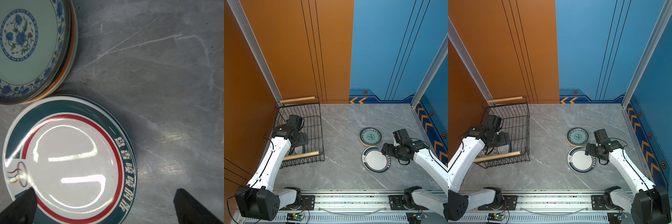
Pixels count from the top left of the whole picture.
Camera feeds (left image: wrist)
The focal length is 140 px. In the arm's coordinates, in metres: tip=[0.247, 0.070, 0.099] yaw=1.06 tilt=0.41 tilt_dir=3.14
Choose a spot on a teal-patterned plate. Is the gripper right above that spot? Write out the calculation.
Teal-patterned plate: pixel (14, 46)
Where the gripper would land: (117, 157)
Error right in the image ≈ -0.122 m
Error up in the image ≈ 0.121 m
Image right, in the arm's axes = (cos(yaw), sin(yaw)) = (cos(1.06), sin(1.06)) = (0.489, 0.872)
Image up, in the arm's axes = (-sin(yaw), cos(yaw)) = (-0.872, 0.489)
Move = error right × image right + error up × image up = -0.122 × (0.489, 0.872) + 0.121 × (-0.872, 0.489) = (-0.165, -0.047) m
Target = tip + move = (0.247, 0.070) + (-0.165, -0.047) = (0.082, 0.023) m
Length of the move = √((-0.165)² + (-0.047)²) = 0.172 m
Lined up (within 0.02 m)? 0.172 ≥ 0.02, so no
